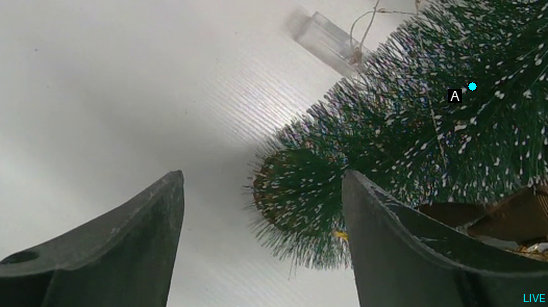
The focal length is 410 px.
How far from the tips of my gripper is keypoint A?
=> 85 mm
